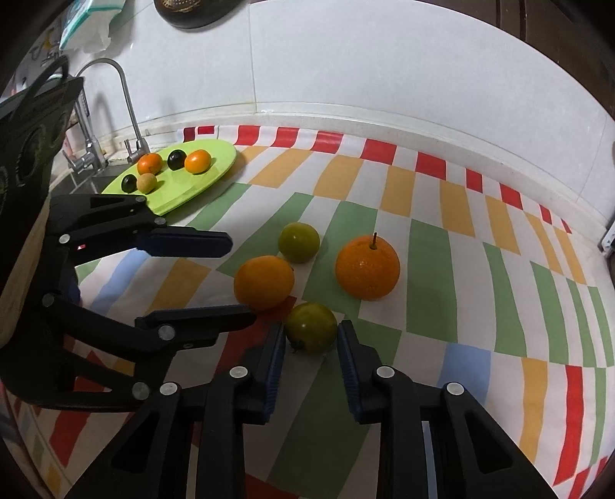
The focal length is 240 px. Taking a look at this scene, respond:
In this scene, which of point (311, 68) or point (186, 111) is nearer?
point (311, 68)

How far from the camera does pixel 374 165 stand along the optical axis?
10.85 inches

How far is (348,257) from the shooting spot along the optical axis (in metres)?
0.142

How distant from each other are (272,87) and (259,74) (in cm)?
3.4

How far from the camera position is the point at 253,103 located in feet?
1.045

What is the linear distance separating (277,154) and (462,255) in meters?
0.260

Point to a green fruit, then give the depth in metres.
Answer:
(311,326), 0.113 metres

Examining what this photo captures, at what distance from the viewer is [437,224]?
0.664 ft

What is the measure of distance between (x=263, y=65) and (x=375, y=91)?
0.174m

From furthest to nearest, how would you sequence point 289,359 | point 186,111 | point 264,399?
point 186,111 → point 289,359 → point 264,399

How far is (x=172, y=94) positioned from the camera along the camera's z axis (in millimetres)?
326

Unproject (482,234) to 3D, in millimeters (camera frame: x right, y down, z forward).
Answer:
(175, -30, 196)

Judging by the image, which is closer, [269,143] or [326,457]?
[326,457]

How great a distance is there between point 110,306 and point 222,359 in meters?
0.119

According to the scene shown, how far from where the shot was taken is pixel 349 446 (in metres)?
0.093

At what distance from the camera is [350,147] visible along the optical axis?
30.0 cm

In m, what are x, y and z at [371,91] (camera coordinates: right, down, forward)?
(0.083, -0.238, 0.256)

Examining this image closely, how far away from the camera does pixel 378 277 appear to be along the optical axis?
13.3cm
